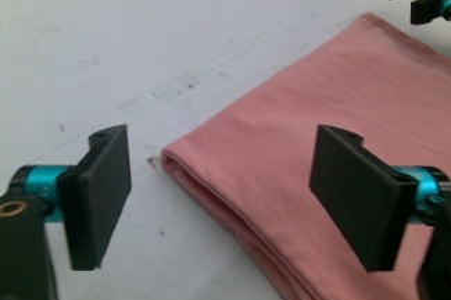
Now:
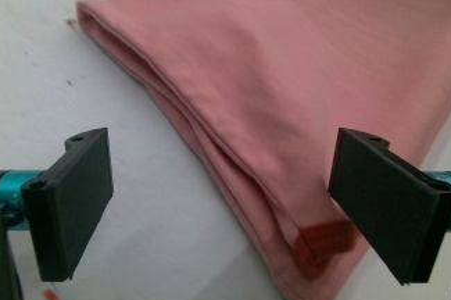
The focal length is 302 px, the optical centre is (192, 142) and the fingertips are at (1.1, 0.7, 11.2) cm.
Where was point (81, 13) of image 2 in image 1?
[165, 157]
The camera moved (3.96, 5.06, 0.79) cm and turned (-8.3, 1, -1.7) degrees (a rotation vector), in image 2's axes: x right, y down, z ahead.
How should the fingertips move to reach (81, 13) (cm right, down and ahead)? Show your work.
In image 1: (165, 157)
Lens distortion: small
Without the rotation = (165, 157) rotated by (8.3, -1, 1.7) degrees = (160, 112)
Parallax in y = 112 - 13 = 99 px
Pixels from centre = 112 - 142 = -30 px
Depth = (focal length * move down - pixels from centre * move ahead) / parallax = (302 * 5.06 - (-30) * 0.79) / 99 = (1528.12 - (-23.7)) / 99 = 1551.82 / 99 = 15.7 cm
Right of the camera ≈ -5.9 cm
Down from the camera ≈ -6.8 cm
Offset = (right, down, depth) - fingertips = (-5.9, -6.8, 15.7) - (1.1, 0.7, 11.2) = (-7.0, -7.5, 4.5) cm
Would closing now pinch that exact spot? no
